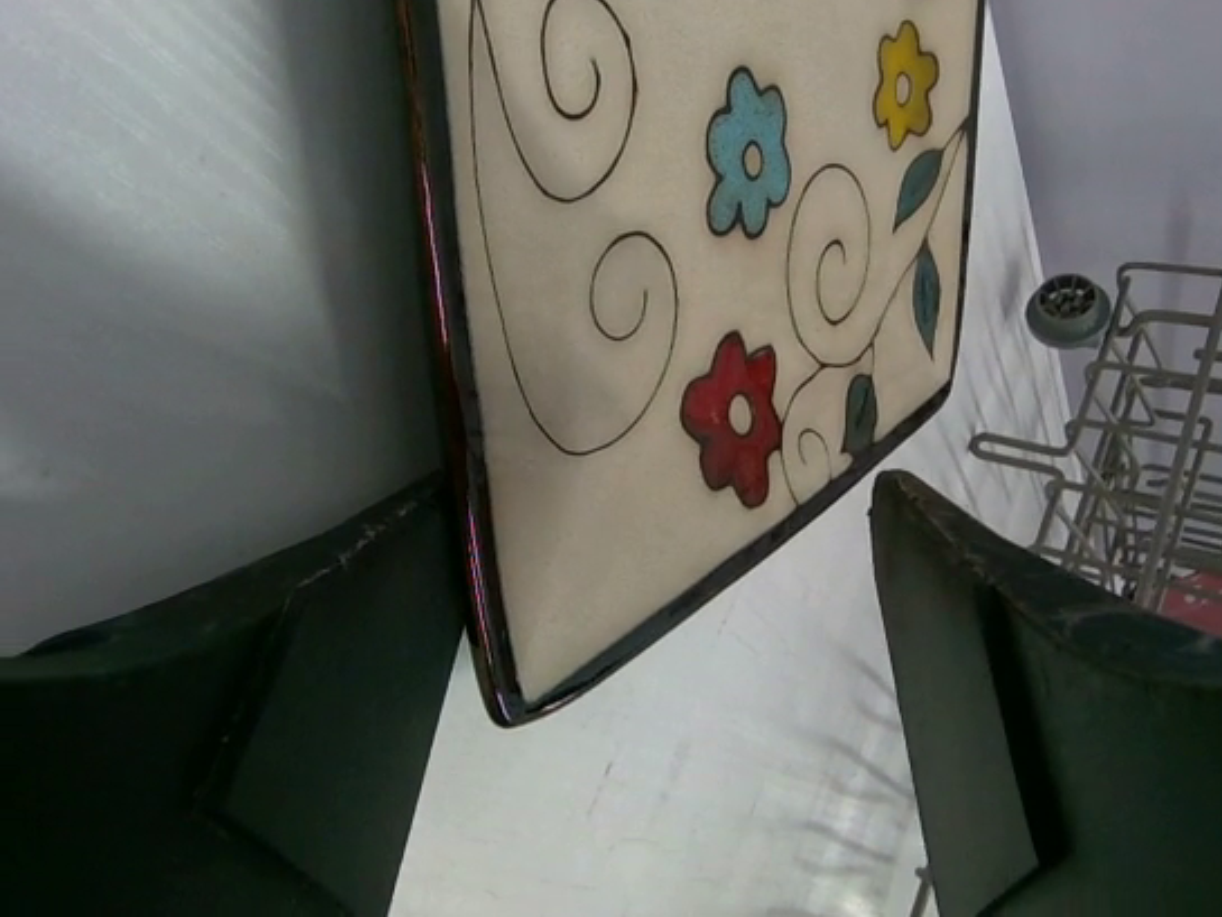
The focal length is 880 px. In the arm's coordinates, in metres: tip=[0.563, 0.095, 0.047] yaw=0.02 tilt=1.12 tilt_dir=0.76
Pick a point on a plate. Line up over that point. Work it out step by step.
Plate: pixel (698, 178)
Where the gripper would land: (602, 471)
Error right in the picture ≈ 0.028 m
Error up in the picture ≈ 0.051 m
Picture right, in the arm's axes = (cos(yaw), sin(yaw)) = (cos(0.02), sin(0.02)) = (1.000, 0.020)
Picture up, in the arm's axes = (-sin(yaw), cos(yaw)) = (-0.020, 1.000)
Move = error right × picture right + error up × picture up = 0.028 × (1.000, 0.020) + 0.051 × (-0.020, 1.000) = (0.027, 0.052) m
New position = tip + move = (0.563, 0.095) + (0.027, 0.052) = (0.590, 0.147) m
Length of the move = √(0.027² + 0.052²) = 0.059 m
Lined up before moving (within 0.02 m)? 0.059 ≥ 0.02, so no
